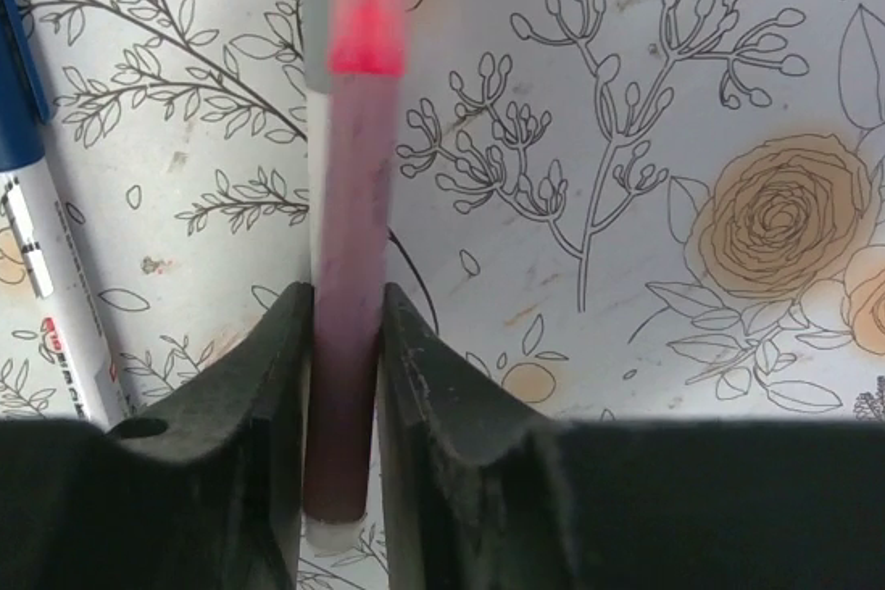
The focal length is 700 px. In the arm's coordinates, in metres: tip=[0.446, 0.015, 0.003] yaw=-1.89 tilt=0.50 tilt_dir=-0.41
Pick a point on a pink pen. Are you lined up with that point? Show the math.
Pink pen: at (366, 16)
Going straight down, the gripper lands at: (343, 296)
Error right in the picture ≈ 0.005 m
Error up in the picture ≈ 0.059 m
Picture right, in the arm's axes = (cos(yaw), sin(yaw)) = (cos(-1.89), sin(-1.89)) = (-0.314, -0.949)
Picture up, in the arm's axes = (-sin(yaw), cos(yaw)) = (0.949, -0.314)
Move = error right · picture right + error up · picture up = 0.005 · (-0.314, -0.949) + 0.059 · (0.949, -0.314) = (0.054, -0.023) m
Target = tip + move = (0.446, 0.015) + (0.054, -0.023) = (0.500, -0.008) m
Distance to move = √(0.054² + (-0.023)²) = 0.059 m
Lined up (within 0.02 m)? 0.059 ≥ 0.02, so no
